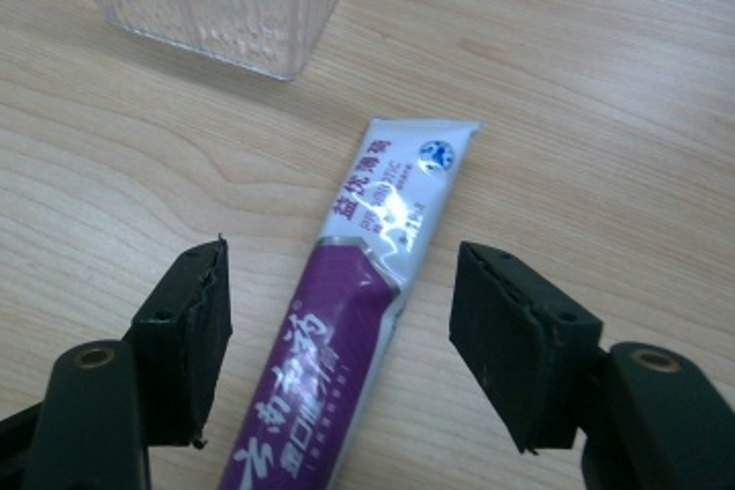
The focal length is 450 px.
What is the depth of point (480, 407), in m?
0.154
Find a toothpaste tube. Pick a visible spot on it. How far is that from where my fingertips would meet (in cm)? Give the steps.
Where the fingertips would meet: pixel (338, 270), depth ≈ 11.2 cm
Toothpaste tube: pixel (380, 223), depth ≈ 15.6 cm
Forward = object depth - fingertip depth = 15.6 - 11.2 = 4.4 cm
Right of the fingertips ≈ 1.8 cm
Down from the fingertips ≈ -1.4 cm
Distance = sqrt(forward^2 + right^2 + down^2) = sqrt(4.4^2 + 1.8^2 + (-1.4)^2) = 5.0 cm
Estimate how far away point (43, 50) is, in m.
0.203
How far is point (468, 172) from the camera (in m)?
0.186
